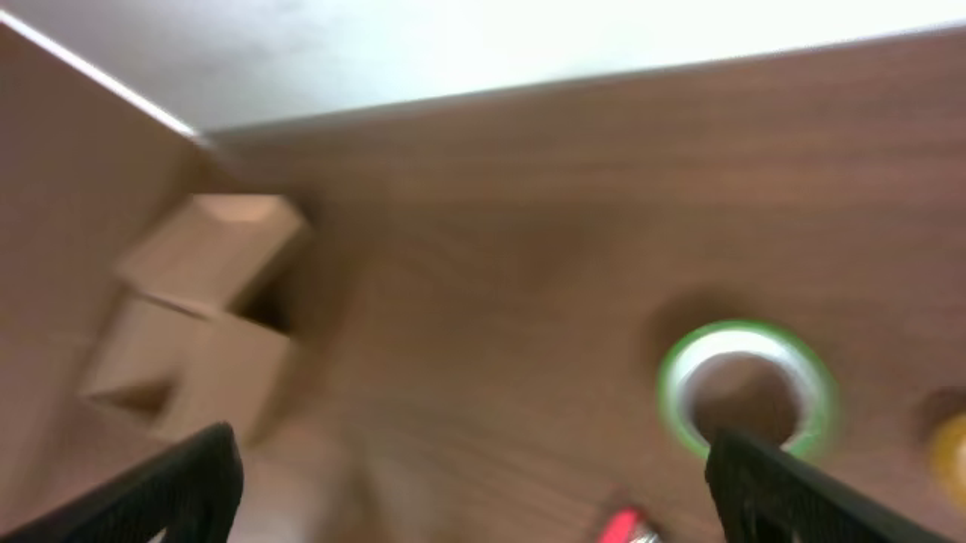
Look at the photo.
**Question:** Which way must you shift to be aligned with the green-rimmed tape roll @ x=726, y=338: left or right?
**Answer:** Right.

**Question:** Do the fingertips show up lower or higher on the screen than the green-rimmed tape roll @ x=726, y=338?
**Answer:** Lower.

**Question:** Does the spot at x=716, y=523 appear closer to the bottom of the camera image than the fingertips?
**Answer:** Yes.

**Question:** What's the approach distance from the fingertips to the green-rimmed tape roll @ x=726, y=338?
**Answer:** About 20.2 cm.

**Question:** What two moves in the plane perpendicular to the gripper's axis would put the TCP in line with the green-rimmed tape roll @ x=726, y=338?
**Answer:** 16.2 cm right and 10.3 cm down.

